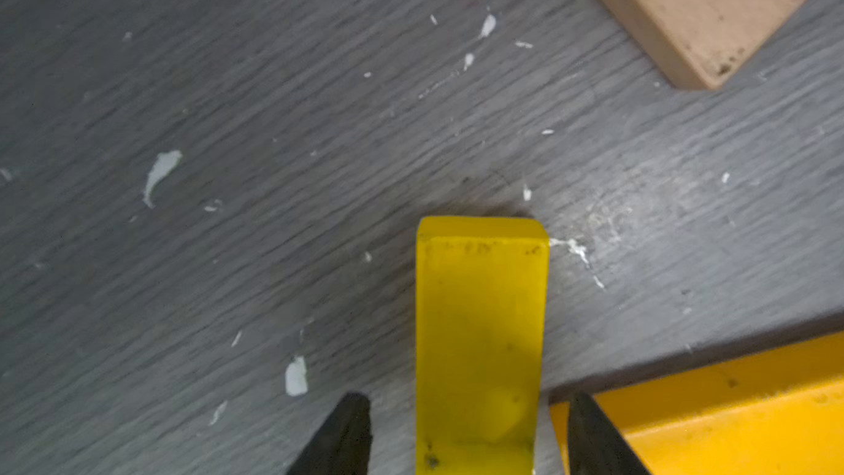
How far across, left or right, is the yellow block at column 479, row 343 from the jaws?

Something like 0.2 inches right.

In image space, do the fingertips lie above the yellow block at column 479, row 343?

No.

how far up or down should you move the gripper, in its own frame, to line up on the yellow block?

That's 0.6 inches up, gripper frame.

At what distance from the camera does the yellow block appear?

It's roughly 3.7 inches from the lens.

